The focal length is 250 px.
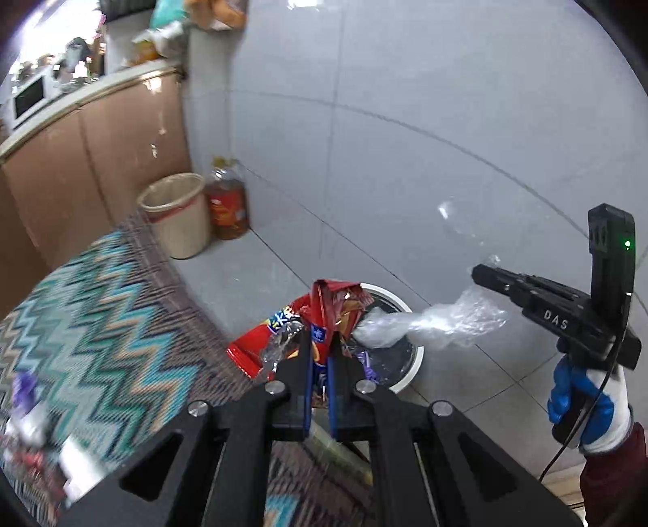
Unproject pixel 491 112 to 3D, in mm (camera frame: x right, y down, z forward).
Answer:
(225, -210, 219)

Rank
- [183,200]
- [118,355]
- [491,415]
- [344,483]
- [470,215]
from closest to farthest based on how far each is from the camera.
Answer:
1. [344,483]
2. [118,355]
3. [470,215]
4. [491,415]
5. [183,200]

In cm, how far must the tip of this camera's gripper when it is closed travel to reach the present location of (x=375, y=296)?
41.9

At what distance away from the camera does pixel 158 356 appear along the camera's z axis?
7.35 inches

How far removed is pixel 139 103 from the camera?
0.610 metres

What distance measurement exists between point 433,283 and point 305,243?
0.427 meters

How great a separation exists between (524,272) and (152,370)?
47.9 cm

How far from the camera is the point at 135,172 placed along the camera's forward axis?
78.9 cm

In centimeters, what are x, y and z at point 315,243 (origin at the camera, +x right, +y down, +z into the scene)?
(-1.4, -8.2, 71.4)

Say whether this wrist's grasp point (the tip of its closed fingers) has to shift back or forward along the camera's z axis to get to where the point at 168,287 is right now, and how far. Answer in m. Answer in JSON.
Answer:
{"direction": "forward", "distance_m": 0.109}

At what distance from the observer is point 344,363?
93mm

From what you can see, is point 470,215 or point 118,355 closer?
point 118,355

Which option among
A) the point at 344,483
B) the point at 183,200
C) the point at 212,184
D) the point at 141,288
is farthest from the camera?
the point at 212,184

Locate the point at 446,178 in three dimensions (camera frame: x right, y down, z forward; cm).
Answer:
(19.3, -14.4, 32.9)

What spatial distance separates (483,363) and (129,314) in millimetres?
598

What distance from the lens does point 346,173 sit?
0.494 metres

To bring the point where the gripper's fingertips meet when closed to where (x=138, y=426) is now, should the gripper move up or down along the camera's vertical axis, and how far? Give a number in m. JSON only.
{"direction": "down", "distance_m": 0.097}

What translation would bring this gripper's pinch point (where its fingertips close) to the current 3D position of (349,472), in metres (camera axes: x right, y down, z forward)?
(0.022, 0.118, 0.014)

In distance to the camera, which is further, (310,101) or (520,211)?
(310,101)

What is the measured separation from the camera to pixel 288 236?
83.7 cm

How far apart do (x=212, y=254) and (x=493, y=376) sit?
3.351 ft

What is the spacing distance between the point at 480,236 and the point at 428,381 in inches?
16.55

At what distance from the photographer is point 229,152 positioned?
0.889m

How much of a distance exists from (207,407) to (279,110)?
0.682 m

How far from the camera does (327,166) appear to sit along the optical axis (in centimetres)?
52.5

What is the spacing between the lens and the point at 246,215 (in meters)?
1.009

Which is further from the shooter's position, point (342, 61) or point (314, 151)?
point (314, 151)
